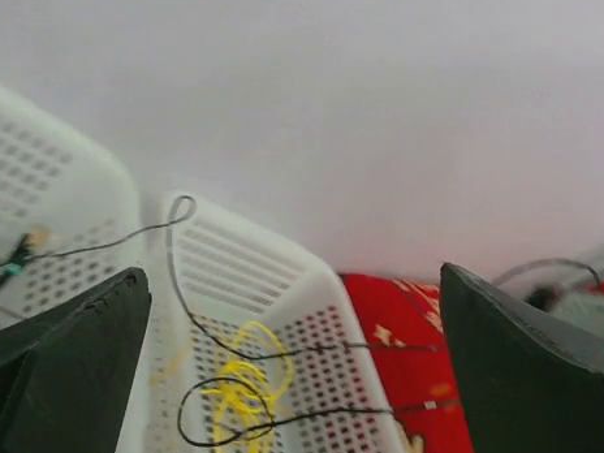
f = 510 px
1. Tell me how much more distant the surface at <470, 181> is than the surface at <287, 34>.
220 mm more distance.
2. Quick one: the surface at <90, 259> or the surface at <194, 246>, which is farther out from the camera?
The surface at <194, 246> sits farther back.
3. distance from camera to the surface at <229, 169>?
About 463 mm.
